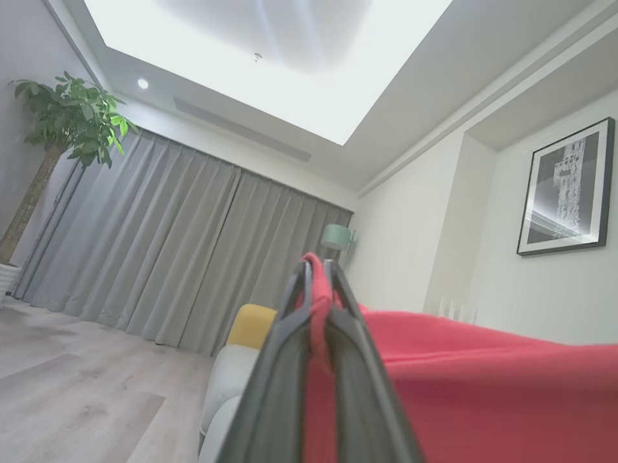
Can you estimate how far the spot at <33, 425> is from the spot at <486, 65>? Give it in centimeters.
279.3 cm
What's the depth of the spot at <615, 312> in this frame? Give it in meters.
1.068 m
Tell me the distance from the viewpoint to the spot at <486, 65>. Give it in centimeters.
179.6 cm
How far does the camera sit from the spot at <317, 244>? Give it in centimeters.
371.5 cm
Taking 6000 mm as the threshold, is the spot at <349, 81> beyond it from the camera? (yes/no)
no
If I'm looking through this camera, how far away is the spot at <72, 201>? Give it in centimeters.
317.8 cm
